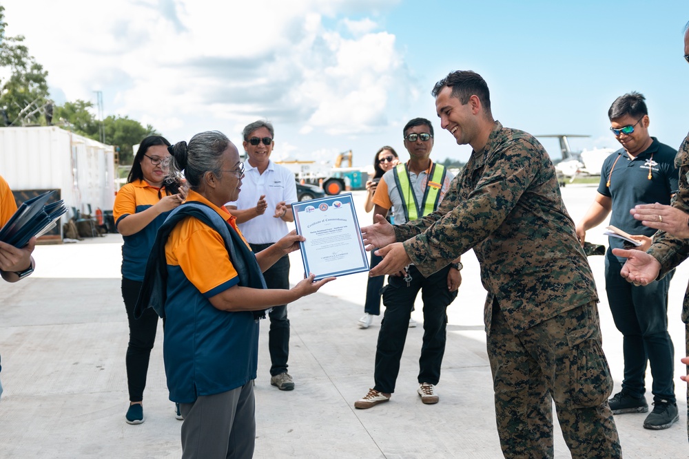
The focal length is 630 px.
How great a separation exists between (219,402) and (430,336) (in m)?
2.60

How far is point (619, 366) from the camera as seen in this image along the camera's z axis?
5371 mm

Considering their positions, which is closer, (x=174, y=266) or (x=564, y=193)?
(x=174, y=266)

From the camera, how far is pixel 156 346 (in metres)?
6.58

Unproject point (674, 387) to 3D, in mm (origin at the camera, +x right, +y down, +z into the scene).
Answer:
(2473, 1181, 4688)

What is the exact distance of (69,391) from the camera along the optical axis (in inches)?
202

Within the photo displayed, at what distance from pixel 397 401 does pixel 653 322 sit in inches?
75.0

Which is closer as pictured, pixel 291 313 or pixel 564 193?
pixel 291 313

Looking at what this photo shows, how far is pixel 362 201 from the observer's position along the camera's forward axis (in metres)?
34.8

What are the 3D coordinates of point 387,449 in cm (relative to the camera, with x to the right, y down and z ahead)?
(27, 138, 393)

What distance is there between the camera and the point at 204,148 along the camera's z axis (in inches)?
102

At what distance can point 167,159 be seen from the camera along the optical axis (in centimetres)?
284

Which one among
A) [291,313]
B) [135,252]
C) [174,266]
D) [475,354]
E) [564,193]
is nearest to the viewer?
[174,266]

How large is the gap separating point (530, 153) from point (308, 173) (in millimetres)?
43981

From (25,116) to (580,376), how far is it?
52.3 meters

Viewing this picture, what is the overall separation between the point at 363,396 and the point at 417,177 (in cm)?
180

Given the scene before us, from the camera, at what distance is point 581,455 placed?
9.31 feet

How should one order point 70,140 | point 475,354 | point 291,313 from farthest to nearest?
1. point 70,140
2. point 291,313
3. point 475,354

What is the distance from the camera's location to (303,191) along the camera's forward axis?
1323 inches

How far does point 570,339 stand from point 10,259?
245 cm

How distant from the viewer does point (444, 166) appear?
201 inches

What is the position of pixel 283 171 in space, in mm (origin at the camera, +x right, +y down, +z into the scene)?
(-528, -507, 5426)

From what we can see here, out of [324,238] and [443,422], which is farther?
[443,422]
